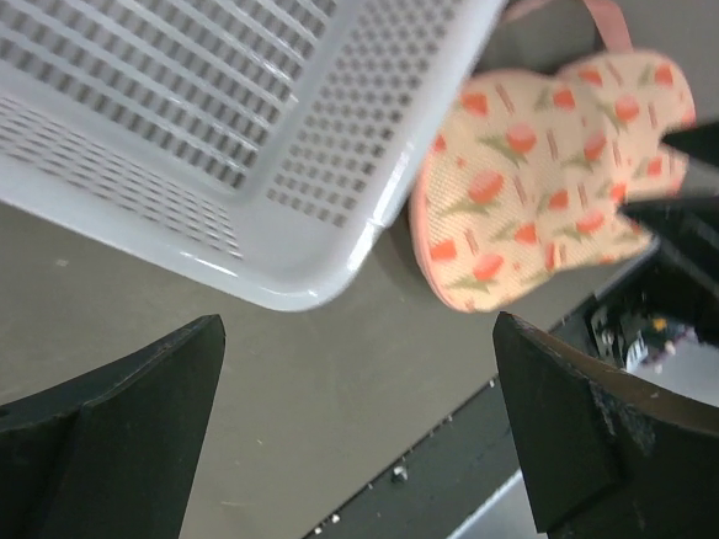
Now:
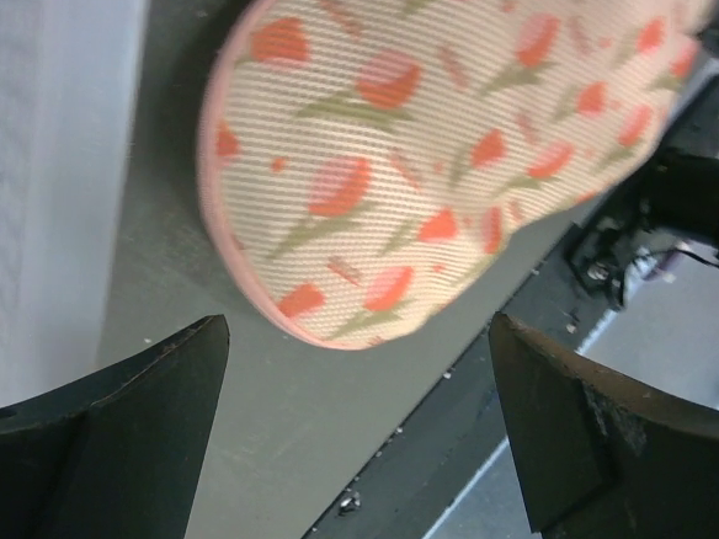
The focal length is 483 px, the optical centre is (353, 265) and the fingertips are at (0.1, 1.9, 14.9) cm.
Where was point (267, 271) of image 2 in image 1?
[435, 223]
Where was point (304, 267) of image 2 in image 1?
[454, 228]
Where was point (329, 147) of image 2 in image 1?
[487, 163]
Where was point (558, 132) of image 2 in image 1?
[597, 205]
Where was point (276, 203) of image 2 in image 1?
[453, 183]
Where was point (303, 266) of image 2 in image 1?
[454, 227]
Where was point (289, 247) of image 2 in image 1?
[452, 212]
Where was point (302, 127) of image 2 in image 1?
[476, 148]
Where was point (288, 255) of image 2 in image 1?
[450, 217]
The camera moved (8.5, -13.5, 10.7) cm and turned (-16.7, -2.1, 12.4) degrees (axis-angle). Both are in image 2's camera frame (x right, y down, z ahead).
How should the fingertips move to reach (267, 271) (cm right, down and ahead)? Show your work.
Same point in image 1: (435, 223)
Lens distortion: small
With the camera's turn undone = (435, 223) rotated by (16.7, 2.1, -12.4) degrees = (432, 53)
Parallax in y = 53 − 271 = -218 px
Pixels from centre = 53 − 265 = -212 px
Depth = (focal length × move down − pixels from centre × move ahead) / parallax = (483 × (-13.5) − (-212) × 10.7) / (-218) = (-6520.5 − (-2268.4)) / (-218) = -4252.1 / (-218) = 19.5 cm
Right of the camera = (x − centre x) × depth / focal length = (267 − 353) × 19.5 / 483 = -3.5 cm
Down from the camera = (y − centre y) × depth / focal length = (271 − 265) × 19.5 / 483 = 0.2 cm
From the fingertips = (right, down, depth) − fingertips = (-3.5, 0.2, 19.5) − (0.1, 1.9, 14.9) = (-3.6, -1.7, 4.6) cm
Is that point where the fingertips would close? no
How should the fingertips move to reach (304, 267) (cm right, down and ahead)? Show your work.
Same point in image 1: (454, 228)
Lens distortion: small
With the camera's turn undone = (454, 228) rotated by (16.7, 2.1, -12.4) degrees = (454, 53)
Parallax in y = 53 − 267 = -214 px
Pixels from centre = 53 − 265 = -212 px
Depth = (focal length × move down − pixels from centre × move ahead) / parallax = (483 × (-13.5) − (-212) × 10.7) / (-214) = (-6520.5 − (-2268.4)) / (-214) = -4252.1 / (-214) = 19.9 cm
Right of the camera = (x − centre x) × depth / focal length = (304 − 353) × 19.9 / 483 = -2.0 cm
Down from the camera = (y − centre y) × depth / focal length = (267 − 265) × 19.9 / 483 = 0.1 cm
From the fingertips = (right, down, depth) − fingertips = (-2.0, 0.1, 19.9) − (0.1, 1.9, 14.9) = (-2.1, -1.8, 5.0) cm
Is that point where the fingertips would close? no
